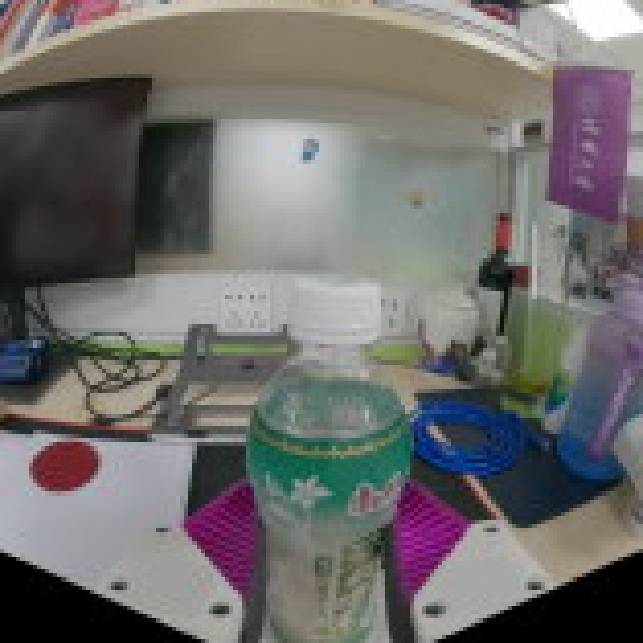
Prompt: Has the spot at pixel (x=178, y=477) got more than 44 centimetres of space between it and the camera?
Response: No.

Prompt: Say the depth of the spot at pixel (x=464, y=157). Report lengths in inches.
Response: About 22.6 inches.

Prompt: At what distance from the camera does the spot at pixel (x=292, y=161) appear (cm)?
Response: About 54.1 centimetres.

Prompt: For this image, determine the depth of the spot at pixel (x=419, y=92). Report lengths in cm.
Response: About 47.1 centimetres.

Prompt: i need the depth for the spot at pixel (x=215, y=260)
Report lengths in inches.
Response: About 22.4 inches.

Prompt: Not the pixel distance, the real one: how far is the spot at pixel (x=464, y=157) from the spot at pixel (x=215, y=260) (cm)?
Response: About 48.3 centimetres.

